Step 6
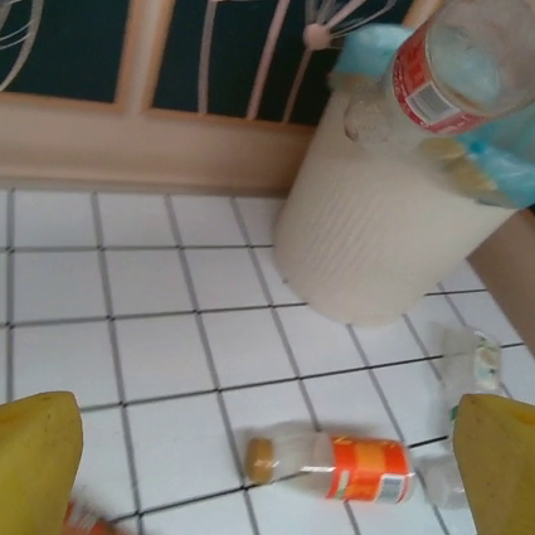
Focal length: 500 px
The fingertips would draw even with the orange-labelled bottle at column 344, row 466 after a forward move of 25 cm.
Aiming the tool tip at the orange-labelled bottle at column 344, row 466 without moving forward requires 7 cm right and 32 cm down.
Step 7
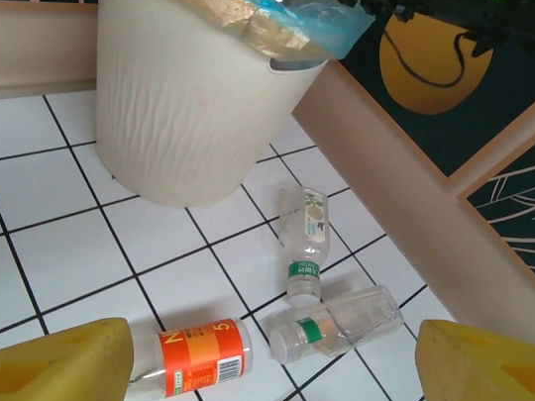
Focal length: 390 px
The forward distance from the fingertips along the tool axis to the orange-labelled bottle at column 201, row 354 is 19 cm.
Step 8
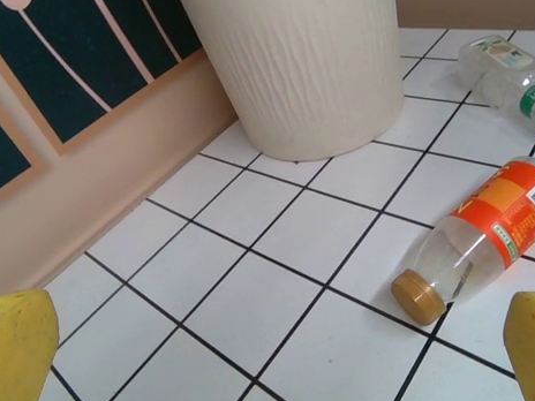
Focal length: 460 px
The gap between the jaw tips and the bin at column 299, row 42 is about 39 cm.
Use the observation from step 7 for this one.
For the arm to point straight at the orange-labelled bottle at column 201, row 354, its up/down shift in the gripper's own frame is 22 cm down.
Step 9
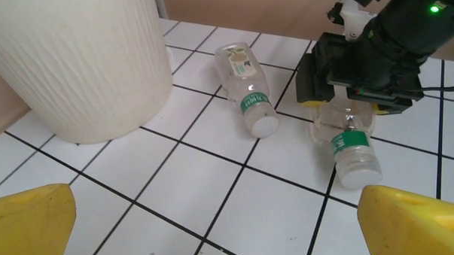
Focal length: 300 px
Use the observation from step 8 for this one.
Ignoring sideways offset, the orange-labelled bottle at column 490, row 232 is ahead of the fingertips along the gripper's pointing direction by 21 cm.
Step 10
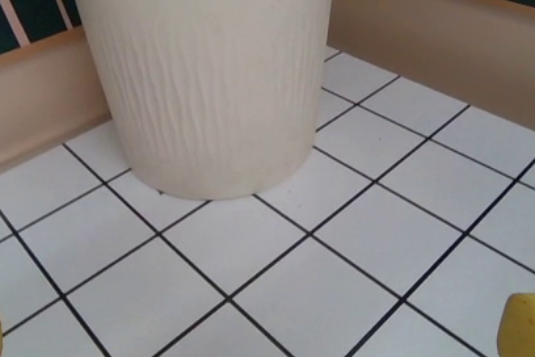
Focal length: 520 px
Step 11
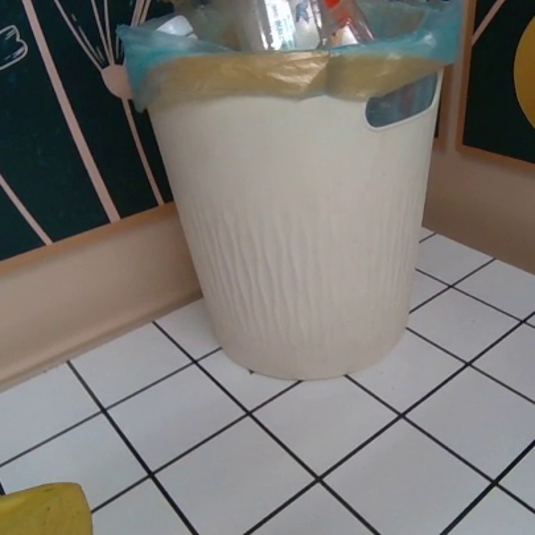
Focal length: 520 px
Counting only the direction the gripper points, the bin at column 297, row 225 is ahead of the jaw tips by 32 cm.
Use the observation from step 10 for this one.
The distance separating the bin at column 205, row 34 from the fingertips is 32 cm.
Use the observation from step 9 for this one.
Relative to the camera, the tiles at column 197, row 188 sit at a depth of 36 cm.
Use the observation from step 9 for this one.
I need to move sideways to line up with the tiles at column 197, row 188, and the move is 2 cm left.
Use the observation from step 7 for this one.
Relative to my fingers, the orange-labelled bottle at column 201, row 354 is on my left.
